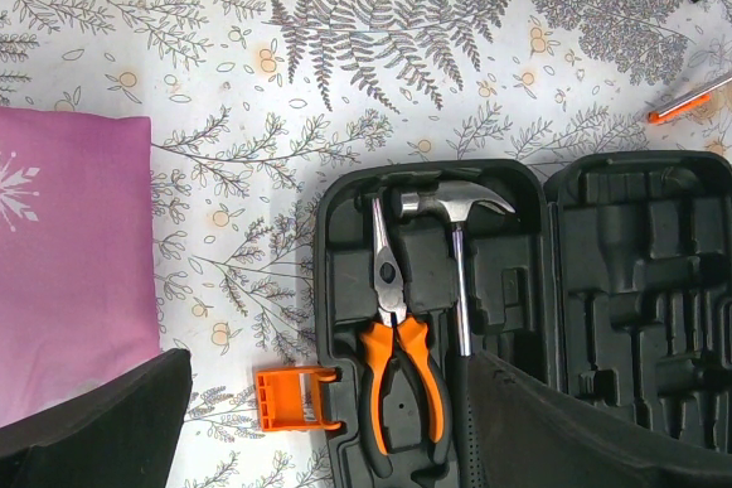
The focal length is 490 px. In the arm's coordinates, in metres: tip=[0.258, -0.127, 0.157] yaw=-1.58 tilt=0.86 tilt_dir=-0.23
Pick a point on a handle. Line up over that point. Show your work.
Handle: at (377, 342)
Where the gripper would land: (271, 319)
Offset right in the picture: about 0.057 m
Offset up in the picture: about -0.012 m
Picture right, in the arm's axes = (cos(yaw), sin(yaw)) = (cos(-1.58), sin(-1.58)) = (-0.009, -1.000)
Picture up, in the arm's axes = (-sin(yaw), cos(yaw)) = (1.000, -0.009)
Move = offset right * picture right + offset up * picture up = 0.057 * (-0.009, -1.000) + (-0.012) * (1.000, -0.009) = (-0.013, -0.057) m
New position = tip + move = (0.258, -0.127) + (-0.013, -0.057) = (0.245, -0.184) m
Distance to move = sqrt((-0.013)^2 + (-0.057)^2) = 0.058 m
Lined up to begin with (within 0.02 m)? 0.058 >= 0.02, so no
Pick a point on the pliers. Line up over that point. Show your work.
Pliers: at (388, 280)
Where the gripper would land: (271, 319)
Offset right in the picture: about 0.065 m
Offset up in the picture: about 0.023 m
Picture right, in the arm's axes = (cos(yaw), sin(yaw)) = (cos(-1.58), sin(-1.58)) = (-0.009, -1.000)
Picture up, in the arm's axes = (-sin(yaw), cos(yaw)) = (1.000, -0.009)
Move = offset right * picture right + offset up * picture up = 0.065 * (-0.009, -1.000) + 0.023 * (1.000, -0.009) = (0.022, -0.065) m
New position = tip + move = (0.258, -0.127) + (0.022, -0.065) = (0.280, -0.192) m
Distance to move = sqrt(0.022^2 + (-0.065)^2) = 0.069 m
Lined up to begin with (within 0.02 m)? 0.069 >= 0.02, so no
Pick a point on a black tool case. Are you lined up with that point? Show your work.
Black tool case: at (604, 291)
Where the gripper would land: (271, 319)
Offset right in the picture: about 0.216 m
Offset up in the picture: about 0.015 m
Picture right, in the arm's axes = (cos(yaw), sin(yaw)) = (cos(-1.58), sin(-1.58)) = (-0.009, -1.000)
Picture up, in the arm's axes = (-sin(yaw), cos(yaw)) = (1.000, -0.009)
Move = offset right * picture right + offset up * picture up = 0.216 * (-0.009, -1.000) + 0.015 * (1.000, -0.009) = (0.013, -0.216) m
New position = tip + move = (0.258, -0.127) + (0.013, -0.216) = (0.271, -0.343) m
Distance to move = sqrt(0.013^2 + (-0.216)^2) = 0.216 m
Lined up (within 0.02 m)? 0.216 >= 0.02, so no
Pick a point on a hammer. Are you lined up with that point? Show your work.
Hammer: at (452, 201)
Where the gripper would land: (271, 319)
Offset right in the picture: about 0.103 m
Offset up in the picture: about 0.069 m
Picture right, in the arm's axes = (cos(yaw), sin(yaw)) = (cos(-1.58), sin(-1.58)) = (-0.009, -1.000)
Picture up, in the arm's axes = (-sin(yaw), cos(yaw)) = (1.000, -0.009)
Move = offset right * picture right + offset up * picture up = 0.103 * (-0.009, -1.000) + 0.069 * (1.000, -0.009) = (0.068, -0.104) m
New position = tip + move = (0.258, -0.127) + (0.068, -0.104) = (0.326, -0.231) m
Distance to move = sqrt(0.068^2 + (-0.104)^2) = 0.124 m
Lined up (within 0.02 m)? 0.124 >= 0.02, so no
